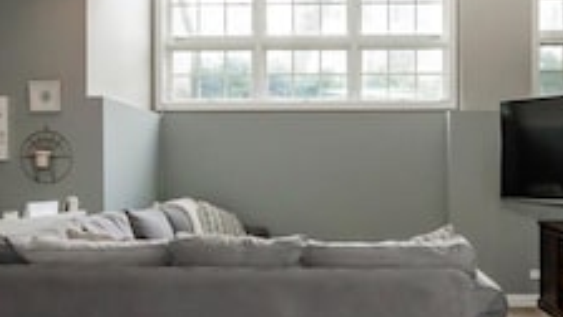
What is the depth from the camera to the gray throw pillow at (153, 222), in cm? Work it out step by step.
Edges: (131, 229), (170, 220)
Physical span across the line of sight ≈ 26.8 cm
Span in pixels = sqrt((170 - 131)^2 + (229 - 220)^2) = 40 px
Focal length ≈ 800 px
Distance from the camera = focal length * physical span / span in pixels = 800 * 26.8 / 40 = 536.0 cm
